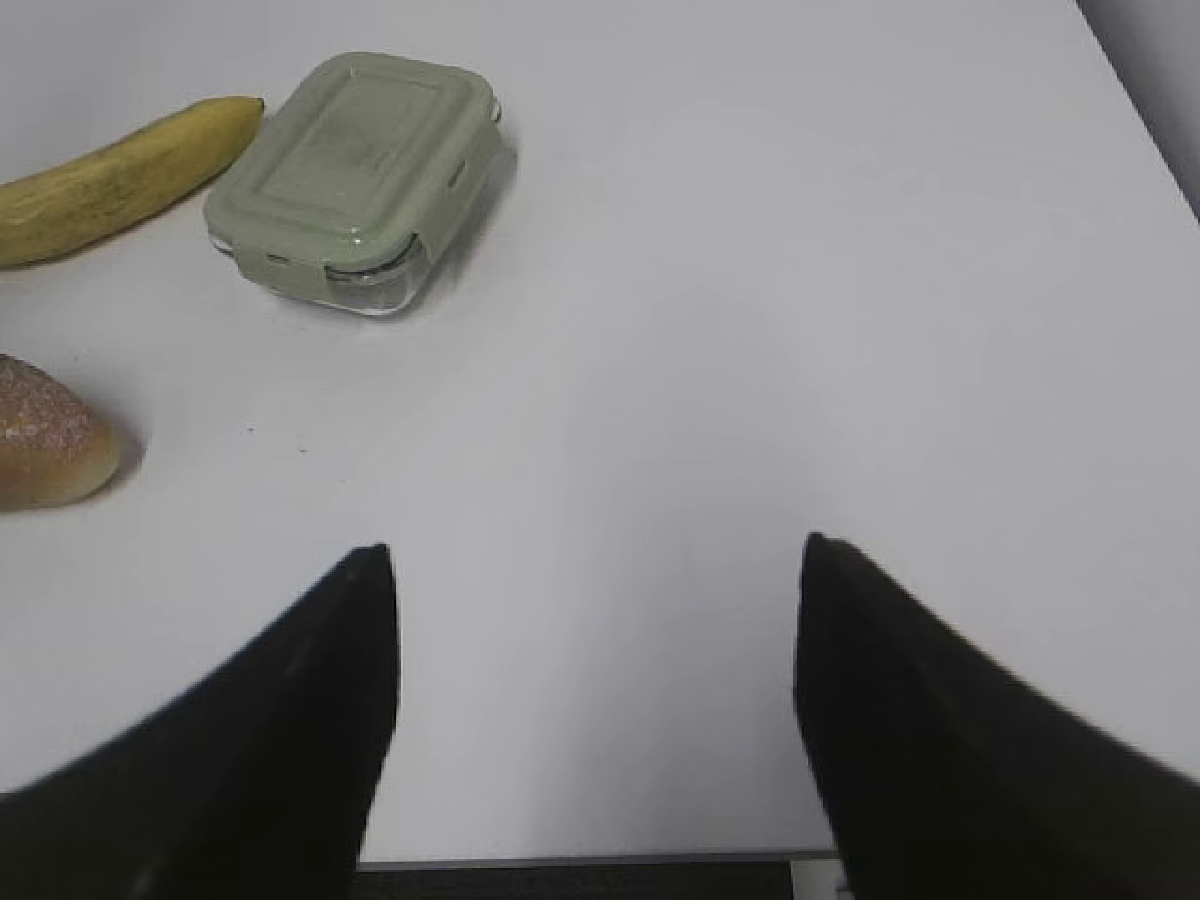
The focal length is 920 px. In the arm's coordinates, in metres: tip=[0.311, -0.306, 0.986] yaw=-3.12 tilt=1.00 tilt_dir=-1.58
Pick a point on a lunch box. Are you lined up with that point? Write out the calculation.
Lunch box: at (357, 179)
Where the gripper would land if it went straight down: (559, 857)
Error right in the image ≈ -0.094 m
Error up in the image ≈ 0.274 m
Image right, in the arm's axes = (cos(yaw), sin(yaw)) = (cos(-3.12), sin(-3.12)) = (-1.000, -0.022)
Image up, in the arm's axes = (-sin(yaw), cos(yaw)) = (0.022, -1.000)
Move = error right · image right + error up · image up = -0.094 · (-1.000, -0.022) + 0.274 · (0.022, -1.000) = (0.100, -0.272) m
Goal = tip + move = (0.311, -0.306) + (0.100, -0.272) = (0.411, -0.578) m
Length of the move = √(0.100² + (-0.272)²) = 0.290 m
Lined up (within 0.02 m)? 0.290 ≥ 0.02, so no
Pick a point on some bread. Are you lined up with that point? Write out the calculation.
Bread: at (47, 437)
Where the gripper would land if it went straight down: (559, 857)
Error right in the image ≈ -0.202 m
Error up in the image ≈ 0.150 m
Image right, in the arm's axes = (cos(yaw), sin(yaw)) = (cos(-3.12), sin(-3.12)) = (-1.000, -0.022)
Image up, in the arm's axes = (-sin(yaw), cos(yaw)) = (0.022, -1.000)
Move = error right · image right + error up · image up = -0.202 · (-1.000, -0.022) + 0.150 · (0.022, -1.000) = (0.205, -0.146) m
Goal = tip + move = (0.311, -0.306) + (0.205, -0.146) = (0.516, -0.452) m
Length of the move = √(0.205² + (-0.146)²) = 0.252 m
Lined up (within 0.02 m)? 0.252 ≥ 0.02, so no
